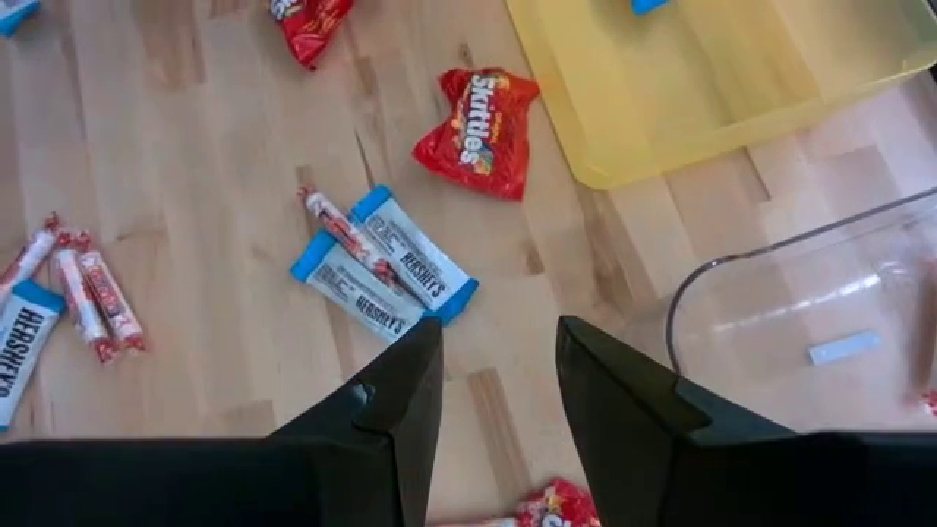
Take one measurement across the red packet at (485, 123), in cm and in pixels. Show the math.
Real size ≈ 7.8 cm
Edge pixels: (463, 185), (505, 71)
Size in the image = √((505 − 463)² + (185 − 71)²) = 121 px
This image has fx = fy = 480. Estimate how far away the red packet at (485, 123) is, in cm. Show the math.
Depth = focal length × real size / size in the image = 480 × 7.8 / 121 = 30.9 cm
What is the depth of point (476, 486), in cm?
26.0
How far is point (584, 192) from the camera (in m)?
0.292
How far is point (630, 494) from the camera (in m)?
0.072
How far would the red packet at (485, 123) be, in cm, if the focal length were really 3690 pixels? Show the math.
Depth = focal length × real size / size in the image = 3690 × 7.8 / 121 = 237.9 cm
